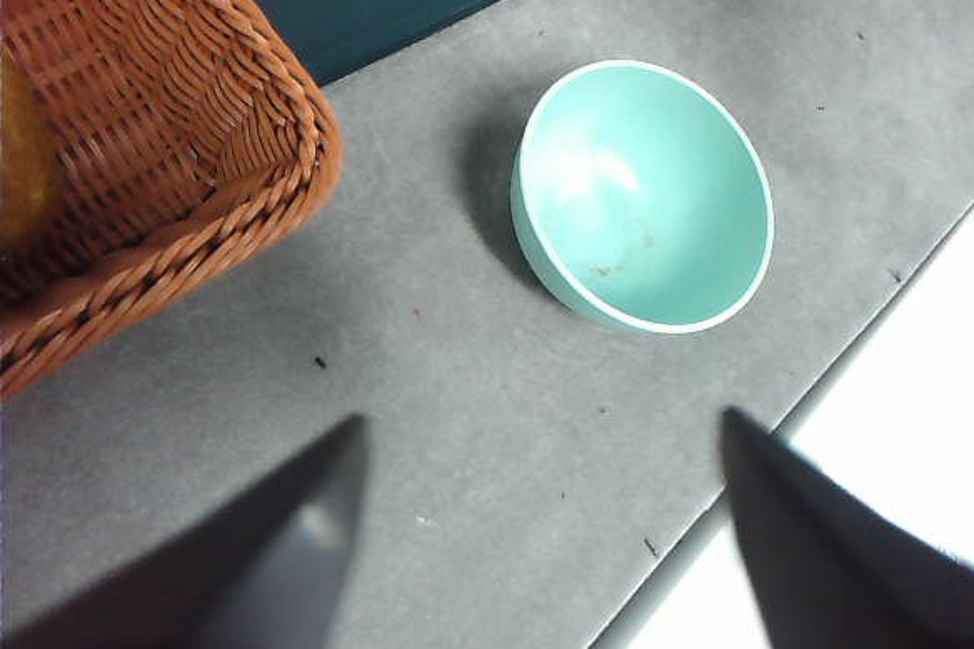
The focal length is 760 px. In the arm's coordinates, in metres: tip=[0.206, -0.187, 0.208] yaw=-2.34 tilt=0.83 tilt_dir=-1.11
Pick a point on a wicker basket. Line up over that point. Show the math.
Wicker basket: pixel (197, 139)
Spot straight below the gripper: (375, 519)
Offset right in the image: about -0.082 m
Offset up in the image: about 0.131 m
Image right, in the arm's axes = (cos(yaw), sin(yaw)) = (cos(-2.34), sin(-2.34)) = (-0.696, -0.718)
Image up, in the arm's axes = (-sin(yaw), cos(yaw)) = (0.718, -0.696)
Move = offset right * image right + offset up * image up = -0.082 * (-0.696, -0.718) + 0.131 * (0.718, -0.696) = (0.151, -0.032) m
Goal = tip + move = (0.206, -0.187) + (0.151, -0.032) = (0.357, -0.219) m
Distance to move = sqrt(0.151^2 + (-0.032)^2) = 0.154 m
Lined up before the move (within 0.02 m)? 0.154 >= 0.02, so no
